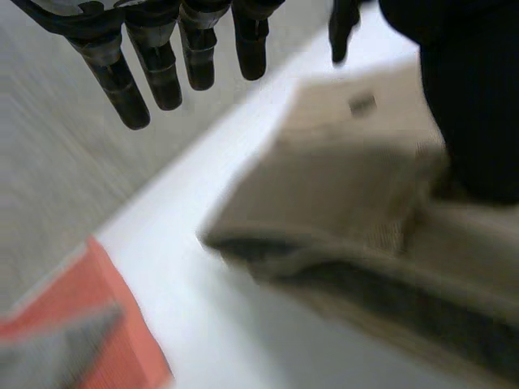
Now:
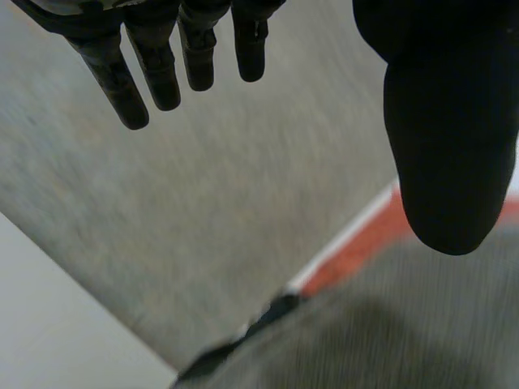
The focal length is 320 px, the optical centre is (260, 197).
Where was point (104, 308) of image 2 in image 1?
out of view
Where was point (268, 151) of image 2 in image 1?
out of view
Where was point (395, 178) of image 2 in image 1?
[107, 221]
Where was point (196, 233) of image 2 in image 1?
out of view
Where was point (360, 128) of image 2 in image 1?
[57, 170]
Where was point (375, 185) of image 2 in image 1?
[83, 230]
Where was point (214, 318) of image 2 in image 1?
out of view
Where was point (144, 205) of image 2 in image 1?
out of view
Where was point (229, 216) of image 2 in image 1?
out of view
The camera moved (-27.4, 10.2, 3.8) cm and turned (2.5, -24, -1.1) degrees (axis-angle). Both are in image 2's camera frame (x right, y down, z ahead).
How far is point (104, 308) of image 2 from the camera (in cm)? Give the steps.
Match in image 1: out of view, so can't triangulate
Estimated depth ≈ 50.1 cm
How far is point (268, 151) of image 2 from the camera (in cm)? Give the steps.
Match in image 1: out of view, so can't triangulate
Estimated depth ≈ 54.4 cm
